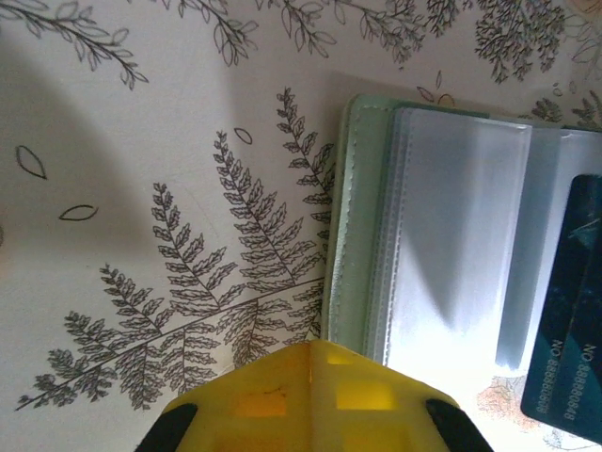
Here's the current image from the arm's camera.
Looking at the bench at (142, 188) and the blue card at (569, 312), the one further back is the blue card.
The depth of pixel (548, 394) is 12 centimetres.
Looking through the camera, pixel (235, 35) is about 8 centimetres away.
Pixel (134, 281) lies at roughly 8 centimetres from the camera.
